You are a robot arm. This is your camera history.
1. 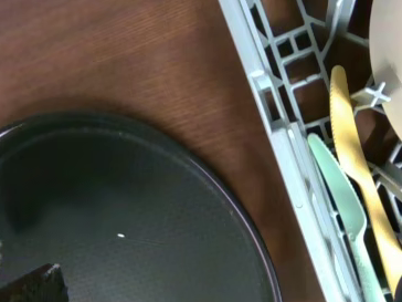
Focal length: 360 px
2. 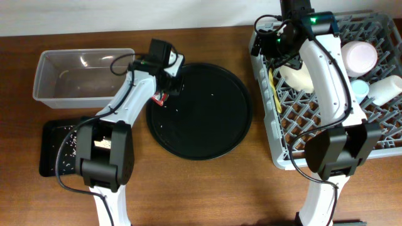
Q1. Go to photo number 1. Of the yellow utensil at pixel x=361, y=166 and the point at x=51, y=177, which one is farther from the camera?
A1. the point at x=51, y=177

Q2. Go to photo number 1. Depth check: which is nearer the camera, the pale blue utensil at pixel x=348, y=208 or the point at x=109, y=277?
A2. the pale blue utensil at pixel x=348, y=208

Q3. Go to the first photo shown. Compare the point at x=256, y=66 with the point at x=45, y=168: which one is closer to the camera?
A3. the point at x=256, y=66

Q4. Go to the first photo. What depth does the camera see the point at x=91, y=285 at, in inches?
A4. around 13.7 inches

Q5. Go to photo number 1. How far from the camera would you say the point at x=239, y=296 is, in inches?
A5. around 11.9 inches

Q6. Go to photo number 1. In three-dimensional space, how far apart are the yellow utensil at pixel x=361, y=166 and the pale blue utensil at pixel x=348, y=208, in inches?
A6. around 1.2 inches

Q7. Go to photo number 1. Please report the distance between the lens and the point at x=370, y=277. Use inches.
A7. around 9.5 inches

